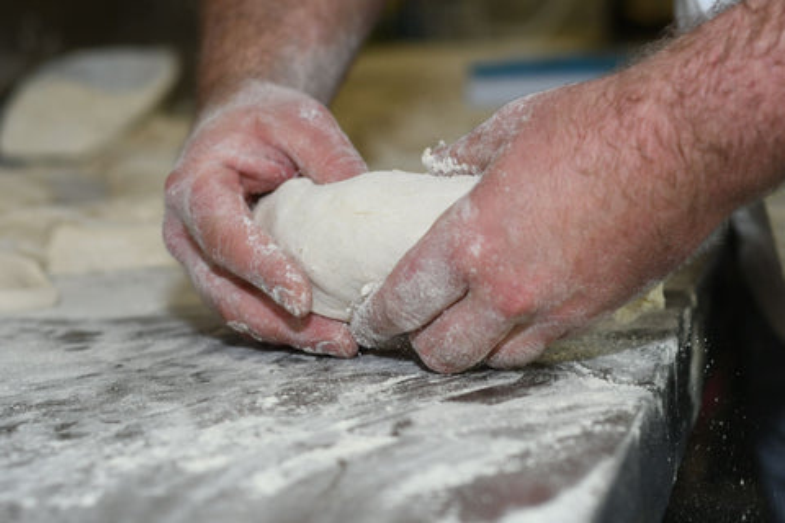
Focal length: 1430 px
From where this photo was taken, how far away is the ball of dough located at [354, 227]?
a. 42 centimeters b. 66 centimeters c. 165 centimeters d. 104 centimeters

b.

